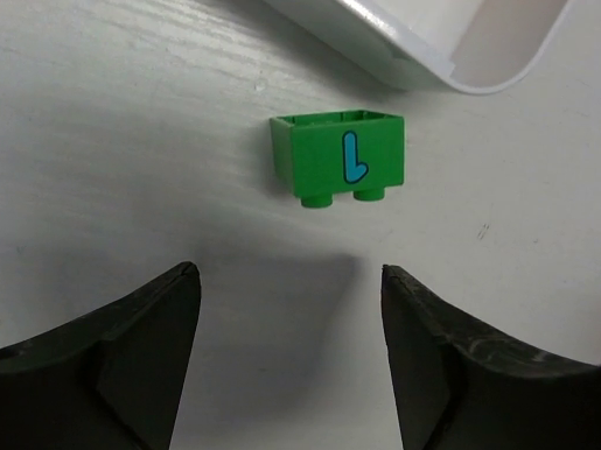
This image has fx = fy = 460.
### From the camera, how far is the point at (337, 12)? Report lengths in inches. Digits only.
4.2

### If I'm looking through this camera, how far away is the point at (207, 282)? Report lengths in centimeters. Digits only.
15.6

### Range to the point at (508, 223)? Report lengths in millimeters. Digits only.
177

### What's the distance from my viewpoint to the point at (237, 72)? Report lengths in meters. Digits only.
0.139

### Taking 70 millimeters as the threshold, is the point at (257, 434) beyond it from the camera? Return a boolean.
true

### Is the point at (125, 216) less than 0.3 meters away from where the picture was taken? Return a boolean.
true

